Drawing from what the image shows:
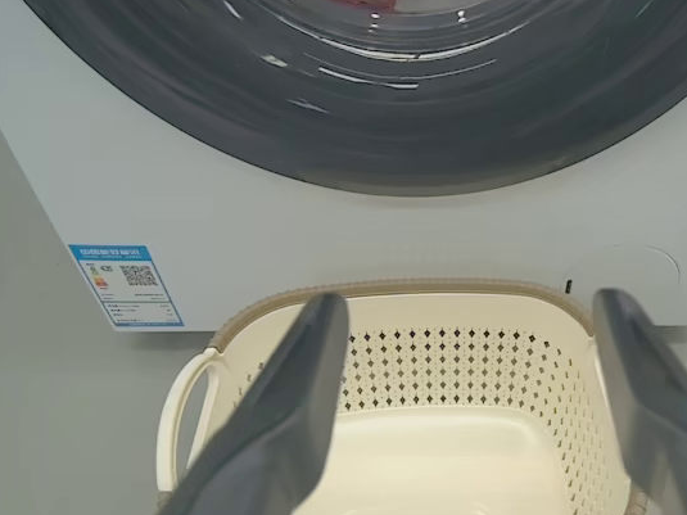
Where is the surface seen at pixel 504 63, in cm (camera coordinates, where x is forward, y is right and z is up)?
(36.6, 9.6, 11.7)

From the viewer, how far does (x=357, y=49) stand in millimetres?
382

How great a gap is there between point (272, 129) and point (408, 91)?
0.285 ft

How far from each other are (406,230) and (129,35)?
0.754 ft

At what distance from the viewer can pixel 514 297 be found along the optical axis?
462mm

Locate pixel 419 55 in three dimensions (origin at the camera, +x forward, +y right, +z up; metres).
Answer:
(0.379, 0.046, 0.123)

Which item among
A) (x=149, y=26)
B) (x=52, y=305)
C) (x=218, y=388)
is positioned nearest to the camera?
(x=149, y=26)

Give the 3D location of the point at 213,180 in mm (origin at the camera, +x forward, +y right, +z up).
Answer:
(476, -91, 56)

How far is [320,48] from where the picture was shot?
0.381m

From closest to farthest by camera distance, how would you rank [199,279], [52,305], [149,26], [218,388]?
[149,26] < [218,388] < [199,279] < [52,305]

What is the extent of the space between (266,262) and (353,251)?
73mm

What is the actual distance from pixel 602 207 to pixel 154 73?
31.9 cm

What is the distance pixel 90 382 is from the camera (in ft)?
2.036

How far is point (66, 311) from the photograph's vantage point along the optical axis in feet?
2.258

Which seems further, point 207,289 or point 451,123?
point 207,289

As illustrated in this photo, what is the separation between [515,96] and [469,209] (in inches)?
4.69

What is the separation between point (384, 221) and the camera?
48.8 cm

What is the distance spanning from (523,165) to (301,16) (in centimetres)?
16.4

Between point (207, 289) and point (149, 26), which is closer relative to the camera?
point (149, 26)

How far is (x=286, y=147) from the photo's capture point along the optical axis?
40.9 cm

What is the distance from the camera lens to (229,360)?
1.513 feet

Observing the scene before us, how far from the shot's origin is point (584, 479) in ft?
1.410

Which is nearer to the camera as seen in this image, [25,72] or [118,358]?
[25,72]
